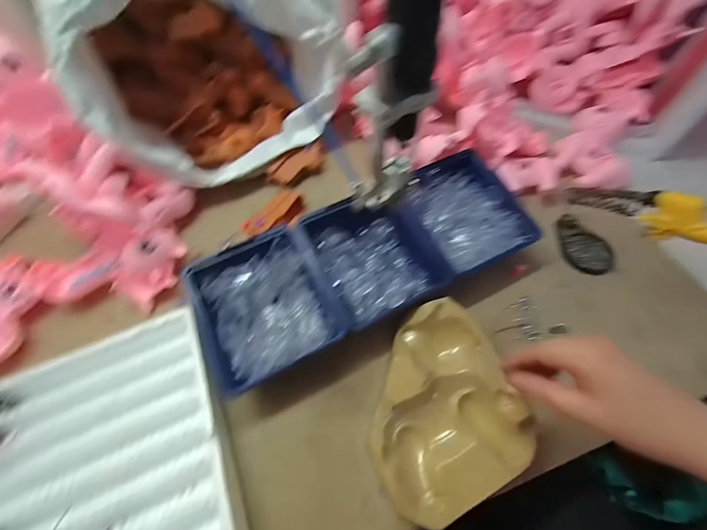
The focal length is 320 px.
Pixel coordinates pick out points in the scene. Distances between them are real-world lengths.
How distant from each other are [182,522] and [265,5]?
0.644 meters

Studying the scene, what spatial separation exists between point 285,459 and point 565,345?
0.291m

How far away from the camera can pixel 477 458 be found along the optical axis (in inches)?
12.24

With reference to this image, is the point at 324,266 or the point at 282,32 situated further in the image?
the point at 282,32

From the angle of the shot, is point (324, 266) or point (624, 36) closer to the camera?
point (324, 266)

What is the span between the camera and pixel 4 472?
31.7 cm

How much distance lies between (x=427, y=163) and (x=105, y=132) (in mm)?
419

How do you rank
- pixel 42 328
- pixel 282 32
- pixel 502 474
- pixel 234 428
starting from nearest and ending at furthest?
pixel 502 474, pixel 234 428, pixel 42 328, pixel 282 32

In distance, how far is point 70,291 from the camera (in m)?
0.434

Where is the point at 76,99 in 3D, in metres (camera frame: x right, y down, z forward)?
(-0.331, -0.197, 0.378)

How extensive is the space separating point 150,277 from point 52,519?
255mm

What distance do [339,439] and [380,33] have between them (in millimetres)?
361

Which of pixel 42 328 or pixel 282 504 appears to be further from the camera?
pixel 42 328

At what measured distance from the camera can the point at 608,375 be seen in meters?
0.219

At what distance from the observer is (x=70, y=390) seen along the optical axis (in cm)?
34.7

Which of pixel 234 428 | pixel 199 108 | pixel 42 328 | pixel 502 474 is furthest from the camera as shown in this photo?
pixel 199 108

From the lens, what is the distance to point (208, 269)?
38.8cm

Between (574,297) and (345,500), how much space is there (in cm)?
37.7

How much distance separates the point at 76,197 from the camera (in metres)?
0.382

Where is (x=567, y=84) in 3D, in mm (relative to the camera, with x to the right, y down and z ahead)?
(400, -338, 595)

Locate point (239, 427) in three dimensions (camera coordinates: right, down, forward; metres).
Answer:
(-0.123, 0.176, 0.344)

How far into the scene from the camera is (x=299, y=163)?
1.751ft

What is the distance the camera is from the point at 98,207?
1.286 ft
